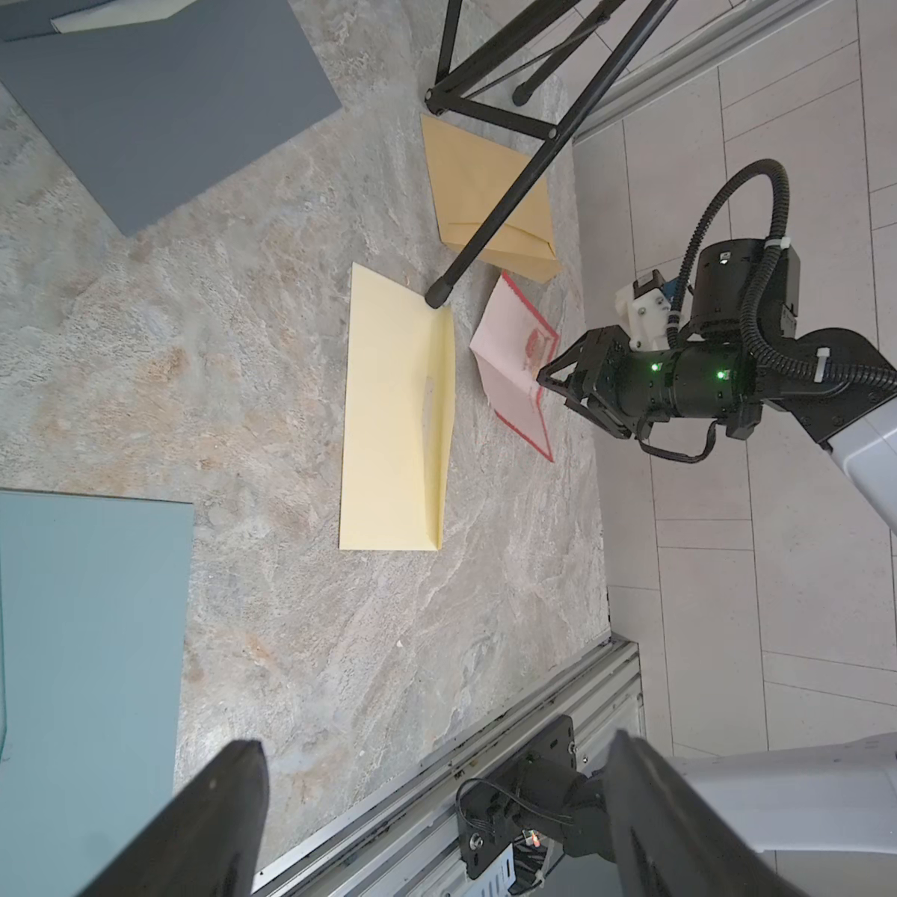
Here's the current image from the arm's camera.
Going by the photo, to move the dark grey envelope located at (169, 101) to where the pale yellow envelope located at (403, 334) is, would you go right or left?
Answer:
Right
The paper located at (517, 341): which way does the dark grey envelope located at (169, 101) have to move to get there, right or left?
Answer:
Right
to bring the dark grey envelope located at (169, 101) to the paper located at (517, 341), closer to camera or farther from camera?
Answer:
Farther
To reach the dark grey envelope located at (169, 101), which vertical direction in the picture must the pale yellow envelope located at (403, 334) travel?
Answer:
Up
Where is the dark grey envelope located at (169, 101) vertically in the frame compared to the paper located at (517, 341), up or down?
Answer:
Up
